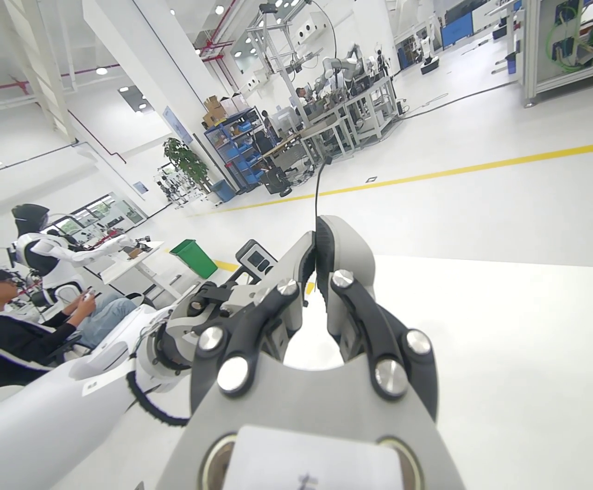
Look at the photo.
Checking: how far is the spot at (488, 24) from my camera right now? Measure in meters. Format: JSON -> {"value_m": 4.85}
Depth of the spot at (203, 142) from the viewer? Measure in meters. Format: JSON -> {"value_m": 4.42}
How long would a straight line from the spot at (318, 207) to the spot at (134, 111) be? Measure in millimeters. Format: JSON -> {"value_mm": 6870}
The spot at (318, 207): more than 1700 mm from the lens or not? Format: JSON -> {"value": true}
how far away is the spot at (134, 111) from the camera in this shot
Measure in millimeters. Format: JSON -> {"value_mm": 5919}
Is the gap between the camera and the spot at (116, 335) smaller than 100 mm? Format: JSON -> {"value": false}
